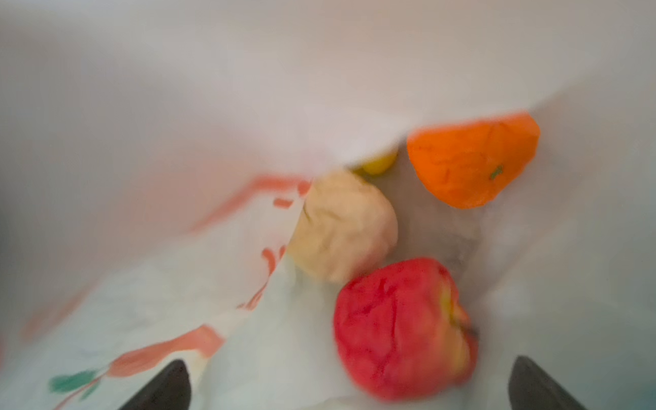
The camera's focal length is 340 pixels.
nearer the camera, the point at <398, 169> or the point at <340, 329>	the point at <340, 329>
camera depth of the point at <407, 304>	17.7 centimetres
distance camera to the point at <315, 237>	19.7 centimetres
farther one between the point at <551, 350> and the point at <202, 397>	the point at <202, 397>
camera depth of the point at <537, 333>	18.2 centimetres
